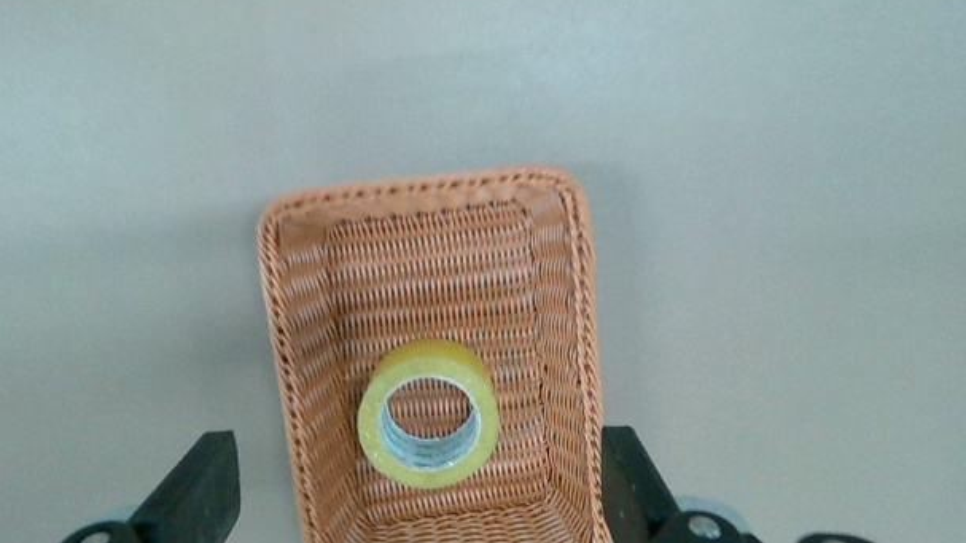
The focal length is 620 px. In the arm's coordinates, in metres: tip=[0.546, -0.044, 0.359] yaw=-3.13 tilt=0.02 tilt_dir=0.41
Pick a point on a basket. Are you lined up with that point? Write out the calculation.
Basket: pixel (476, 260)
Spot straight below the gripper: (451, 234)
Error right in the image: about 0.021 m
Error up in the image: about -0.021 m
Image right, in the arm's axes = (cos(yaw), sin(yaw)) = (cos(-3.13), sin(-3.13)) = (-1.000, -0.012)
Image up, in the arm's axes = (-sin(yaw), cos(yaw)) = (0.012, -1.000)
Move = error right * image right + error up * image up = 0.021 * (-1.000, -0.012) + (-0.021) * (0.012, -1.000) = (-0.021, 0.021) m
Target = tip + move = (0.546, -0.044) + (-0.021, 0.021) = (0.525, -0.023) m
Distance to move = sqrt((-0.021)^2 + 0.021^2) = 0.030 m
Lined up (within 0.02 m)? 0.030 >= 0.02, so no
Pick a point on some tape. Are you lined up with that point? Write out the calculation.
Tape: pixel (419, 462)
Spot straight below the gripper: (451, 234)
Error right in the image: about -0.028 m
Error up in the image: about -0.183 m
Image right, in the arm's axes = (cos(yaw), sin(yaw)) = (cos(-3.13), sin(-3.13)) = (-1.000, -0.012)
Image up, in the arm's axes = (-sin(yaw), cos(yaw)) = (0.012, -1.000)
Move = error right * image right + error up * image up = -0.028 * (-1.000, -0.012) + (-0.183) * (0.012, -1.000) = (0.026, 0.183) m
Target = tip + move = (0.546, -0.044) + (0.026, 0.183) = (0.572, 0.139) m
Distance to move = sqrt(0.026^2 + 0.183^2) = 0.185 m
Lined up (within 0.02 m)? 0.185 >= 0.02, so no
